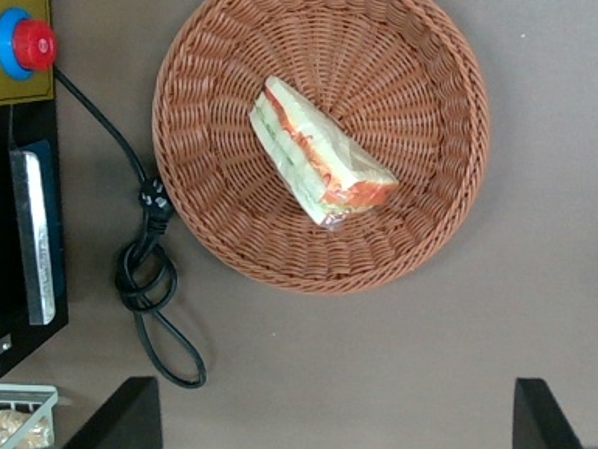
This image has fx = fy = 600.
Which horizontal direction must the round reddish-brown basket at [429, 45] itself travel to be centred in the picture?
[A] right [B] left
Answer: B
For the round reddish-brown basket at [429, 45] to end up at the sandwich, does it shift right or left?
[A] right [B] left
Answer: B
Gripper should back off from the round reddish-brown basket at [429, 45]. Down or up in the image?
[A] down [B] up
Answer: A
